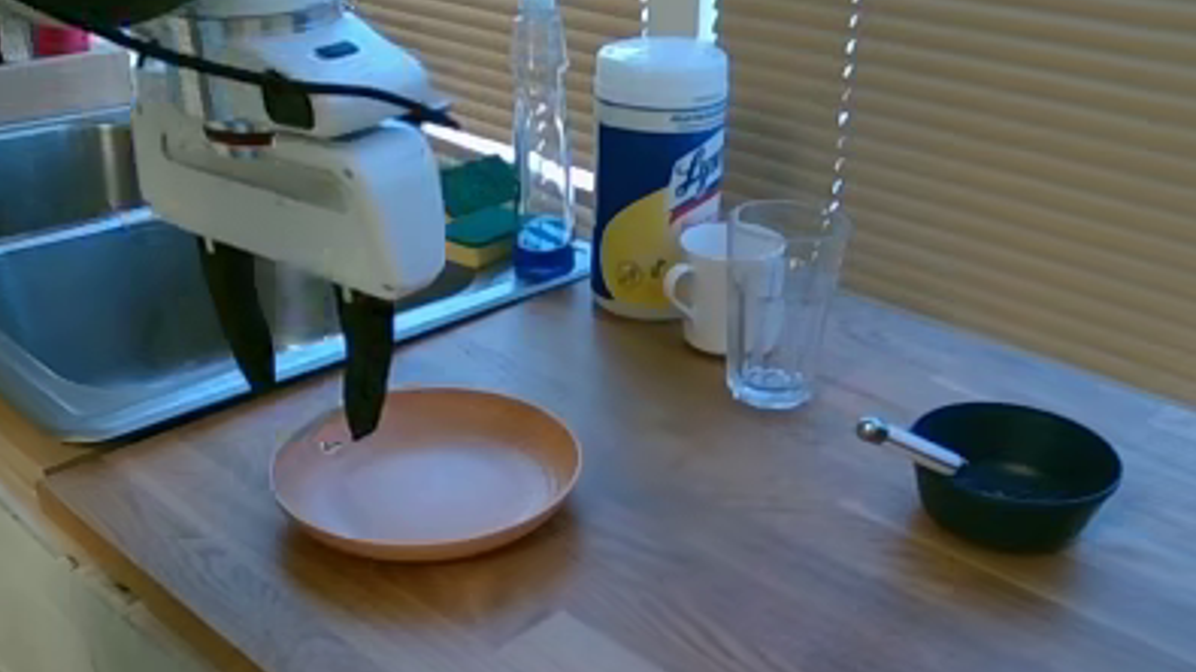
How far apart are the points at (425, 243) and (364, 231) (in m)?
0.028
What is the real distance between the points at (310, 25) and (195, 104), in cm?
6.5
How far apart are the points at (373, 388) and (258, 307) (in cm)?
9.4
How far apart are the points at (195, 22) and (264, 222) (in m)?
0.103
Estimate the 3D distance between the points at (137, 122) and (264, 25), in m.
0.140
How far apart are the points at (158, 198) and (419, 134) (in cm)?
18.3
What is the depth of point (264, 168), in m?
0.580
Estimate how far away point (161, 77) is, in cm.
61.9
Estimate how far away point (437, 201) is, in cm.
55.6
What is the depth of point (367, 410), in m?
0.637
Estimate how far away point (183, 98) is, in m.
0.550
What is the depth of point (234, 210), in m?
0.607
